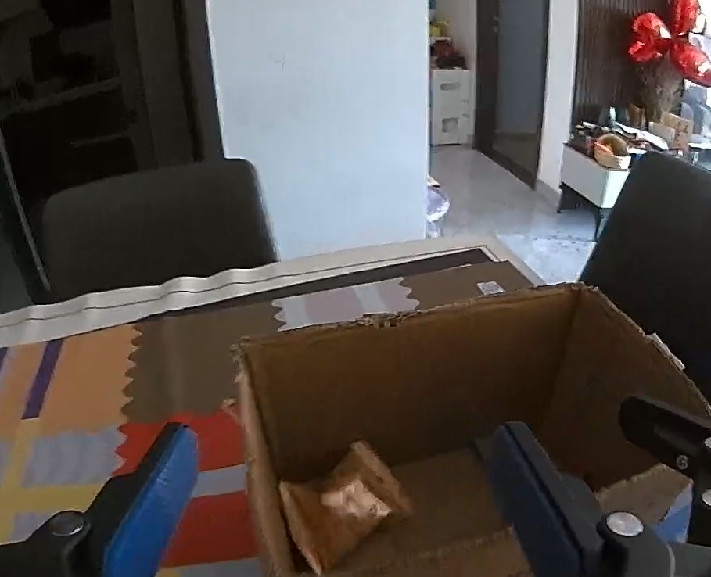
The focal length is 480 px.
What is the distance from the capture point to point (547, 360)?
1.088 ft

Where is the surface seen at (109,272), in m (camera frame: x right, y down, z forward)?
(-0.379, -0.027, 0.676)

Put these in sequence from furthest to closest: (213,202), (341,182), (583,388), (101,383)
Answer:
(341,182) > (213,202) > (101,383) > (583,388)

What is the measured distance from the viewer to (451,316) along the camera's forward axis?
0.942ft

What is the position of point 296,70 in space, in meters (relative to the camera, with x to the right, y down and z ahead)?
(-0.159, -0.595, 1.212)

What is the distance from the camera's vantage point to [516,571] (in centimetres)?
19.3

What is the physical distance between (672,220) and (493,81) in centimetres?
302.1

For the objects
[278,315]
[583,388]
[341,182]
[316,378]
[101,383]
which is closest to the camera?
[316,378]

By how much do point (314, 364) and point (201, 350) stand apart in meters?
0.259

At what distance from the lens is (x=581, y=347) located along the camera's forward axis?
31.4cm

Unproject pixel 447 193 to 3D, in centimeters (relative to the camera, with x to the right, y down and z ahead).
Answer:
(54.9, -56.6, 279.0)

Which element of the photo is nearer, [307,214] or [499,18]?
[307,214]

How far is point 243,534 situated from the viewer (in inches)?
12.36

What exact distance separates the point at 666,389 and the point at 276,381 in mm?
234

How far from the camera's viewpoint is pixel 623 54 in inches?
82.67

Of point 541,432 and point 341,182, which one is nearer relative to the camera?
point 541,432

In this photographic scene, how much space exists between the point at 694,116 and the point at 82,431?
3486 millimetres

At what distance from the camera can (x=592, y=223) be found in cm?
246.2

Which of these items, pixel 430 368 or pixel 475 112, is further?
pixel 475 112

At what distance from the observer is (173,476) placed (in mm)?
86

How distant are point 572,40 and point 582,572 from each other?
266.3 cm

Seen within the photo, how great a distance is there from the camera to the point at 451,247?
2.211 ft

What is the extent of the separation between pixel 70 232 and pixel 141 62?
0.907 meters
